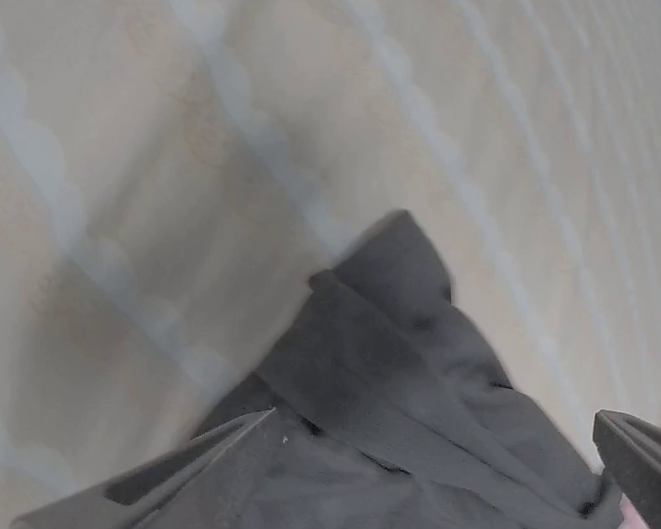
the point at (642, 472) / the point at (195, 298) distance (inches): 5.8
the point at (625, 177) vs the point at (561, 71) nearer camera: point at (561, 71)
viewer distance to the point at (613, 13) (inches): 10.4
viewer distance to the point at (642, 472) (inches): 1.9
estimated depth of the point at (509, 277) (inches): 7.7
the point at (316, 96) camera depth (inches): 5.6
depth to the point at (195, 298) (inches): 5.1
